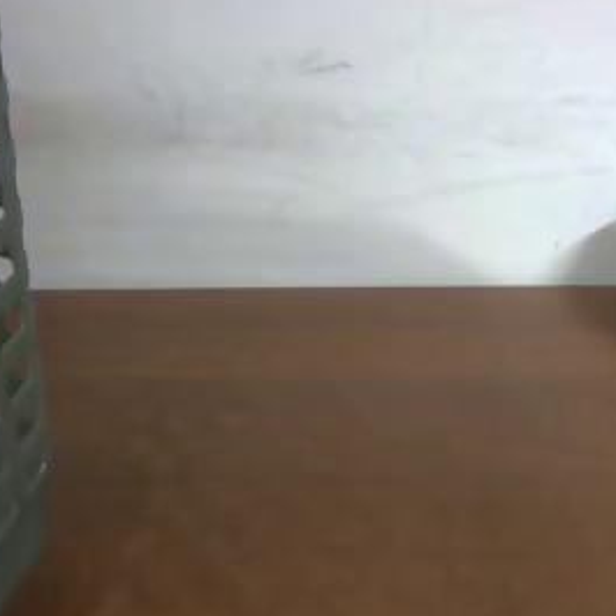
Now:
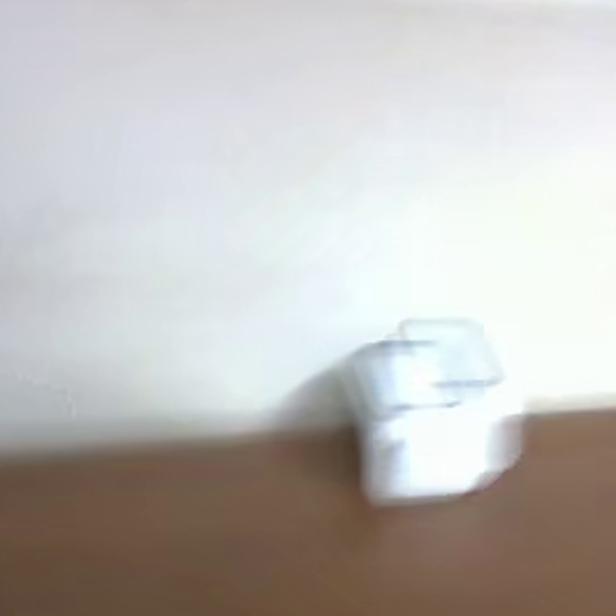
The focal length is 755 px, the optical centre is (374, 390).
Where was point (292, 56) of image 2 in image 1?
out of view
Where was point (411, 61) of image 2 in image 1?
out of view
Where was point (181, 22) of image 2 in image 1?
out of view
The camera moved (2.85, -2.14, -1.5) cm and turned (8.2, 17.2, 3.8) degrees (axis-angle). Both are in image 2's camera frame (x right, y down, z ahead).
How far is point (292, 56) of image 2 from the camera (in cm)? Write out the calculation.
In image 1: out of view, so can't triangulate
Depth by eye ≈ 55.8 cm
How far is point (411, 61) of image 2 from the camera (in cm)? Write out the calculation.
In image 1: out of view, so can't triangulate
Depth by eye ≈ 58.4 cm
